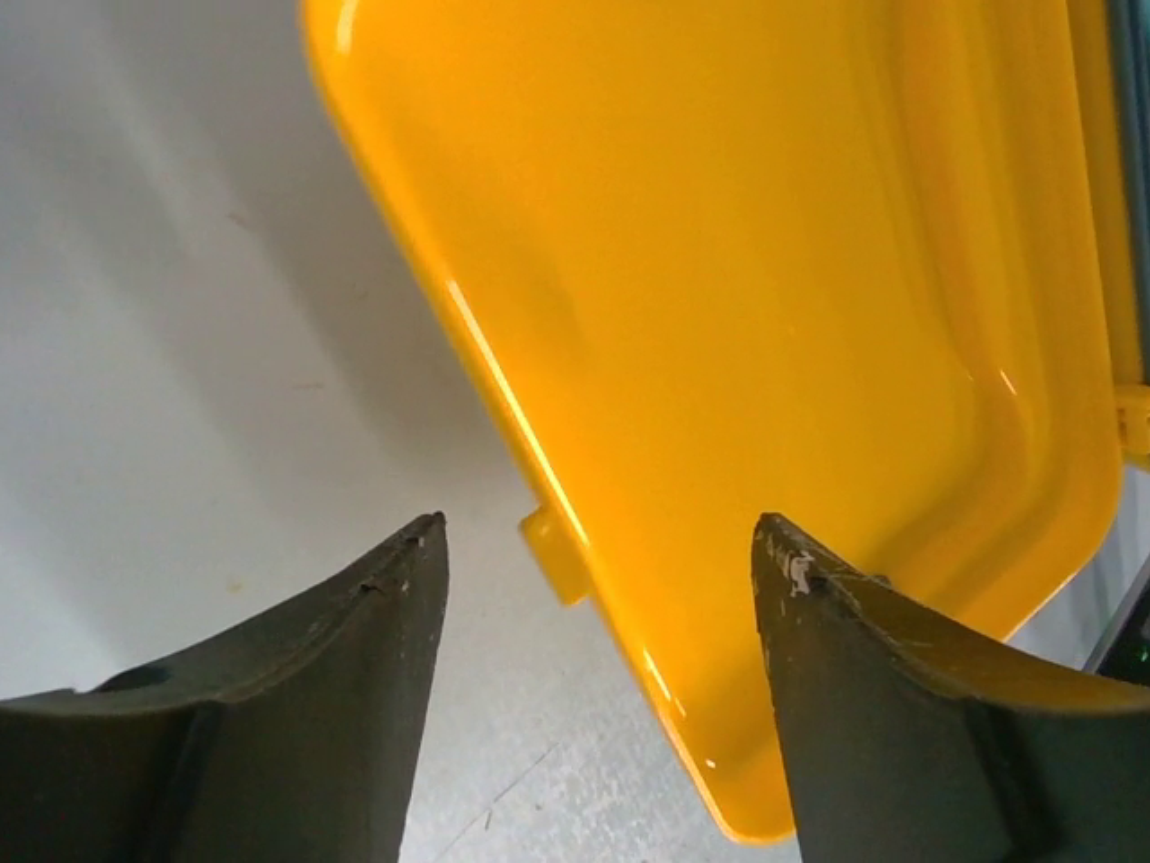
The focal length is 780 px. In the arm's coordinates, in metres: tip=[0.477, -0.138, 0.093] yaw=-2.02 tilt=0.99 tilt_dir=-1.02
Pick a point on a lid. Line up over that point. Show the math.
Lid: at (735, 202)
Going straight down, the gripper lands at: (596, 531)
Offset right in the picture ≈ 0.040 m
Offset up in the picture ≈ 0.067 m
Picture right, in the arm's axes = (cos(yaw), sin(yaw)) = (cos(-2.02), sin(-2.02)) = (-0.434, -0.901)
Picture up, in the arm's axes = (-sin(yaw), cos(yaw)) = (0.901, -0.434)
Move = offset right × picture right + offset up × picture up = 0.040 × (-0.434, -0.901) + 0.067 × (0.901, -0.434) = (0.043, -0.065) m
New position = tip + move = (0.477, -0.138) + (0.043, -0.065) = (0.520, -0.203) m
Length of the move = √(0.043² + (-0.065)²) = 0.078 m
Already lined up (within 0.02 m)? 0.078 ≥ 0.02, so no
